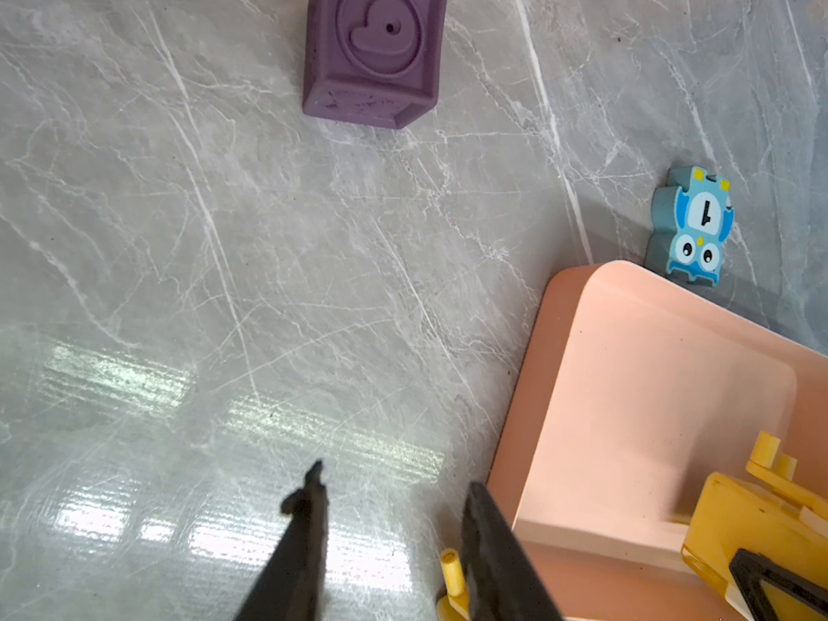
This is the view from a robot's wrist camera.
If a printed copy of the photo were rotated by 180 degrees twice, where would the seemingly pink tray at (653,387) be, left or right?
Right.
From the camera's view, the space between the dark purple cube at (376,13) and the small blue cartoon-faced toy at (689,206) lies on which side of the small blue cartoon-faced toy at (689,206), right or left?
Left.
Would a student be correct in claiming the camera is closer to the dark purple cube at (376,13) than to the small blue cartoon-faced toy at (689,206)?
Yes.
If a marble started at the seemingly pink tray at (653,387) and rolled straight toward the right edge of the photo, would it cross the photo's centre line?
No.
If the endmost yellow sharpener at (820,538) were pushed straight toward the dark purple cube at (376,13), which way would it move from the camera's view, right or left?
Left.
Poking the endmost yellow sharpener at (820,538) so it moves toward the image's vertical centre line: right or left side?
Right.
